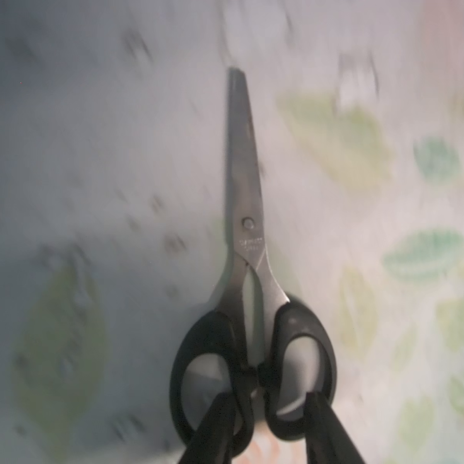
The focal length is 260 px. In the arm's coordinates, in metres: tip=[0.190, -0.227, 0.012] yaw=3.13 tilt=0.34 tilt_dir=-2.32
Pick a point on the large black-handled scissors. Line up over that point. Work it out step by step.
Large black-handled scissors: pixel (216, 335)
Where the gripper would land: (269, 394)
Error right in the picture ≈ -0.018 m
Error up in the picture ≈ 0.025 m
Picture right, in the arm's axes = (cos(yaw), sin(yaw)) = (cos(3.13), sin(3.13)) = (-1.000, 0.012)
Picture up, in the arm's axes = (-sin(yaw), cos(yaw)) = (-0.012, -1.000)
Move = error right * picture right + error up * picture up = -0.018 * (-1.000, 0.012) + 0.025 * (-0.012, -1.000) = (0.018, -0.025) m
New position = tip + move = (0.190, -0.227) + (0.018, -0.025) = (0.208, -0.252) m
Distance to move = sqrt(0.018^2 + (-0.025)^2) = 0.031 m
Lined up to begin with (within 0.02 m)? 0.031 >= 0.02, so no
